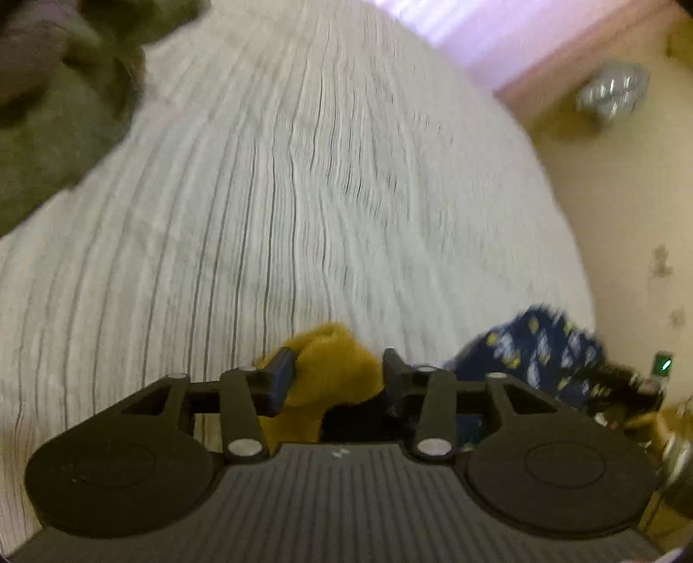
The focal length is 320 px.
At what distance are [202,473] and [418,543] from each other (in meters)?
0.041

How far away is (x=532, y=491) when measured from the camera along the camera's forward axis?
4.3cm

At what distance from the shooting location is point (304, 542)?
1.49 inches

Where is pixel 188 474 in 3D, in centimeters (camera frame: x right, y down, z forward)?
(-3.0, 3.6, 4.9)

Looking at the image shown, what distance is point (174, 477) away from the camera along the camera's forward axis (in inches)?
1.87

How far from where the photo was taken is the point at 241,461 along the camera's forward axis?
57mm

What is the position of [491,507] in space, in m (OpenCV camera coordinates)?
(0.026, 0.039, 0.043)

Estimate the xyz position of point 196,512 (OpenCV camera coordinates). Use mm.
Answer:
(-25, 38, 41)

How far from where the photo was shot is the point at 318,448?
0.207 feet

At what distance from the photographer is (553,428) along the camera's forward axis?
6.0 cm

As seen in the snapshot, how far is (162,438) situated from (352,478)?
4.3 centimetres

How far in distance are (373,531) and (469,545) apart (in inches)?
0.62

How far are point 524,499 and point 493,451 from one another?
0.59 inches

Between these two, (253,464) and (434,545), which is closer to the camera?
(434,545)

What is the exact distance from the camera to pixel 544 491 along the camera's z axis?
4.2 cm

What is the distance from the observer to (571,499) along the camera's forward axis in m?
0.038

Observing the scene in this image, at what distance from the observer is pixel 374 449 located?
63mm

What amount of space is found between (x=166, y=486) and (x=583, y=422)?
3.74 inches

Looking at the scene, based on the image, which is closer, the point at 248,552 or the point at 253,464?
the point at 248,552
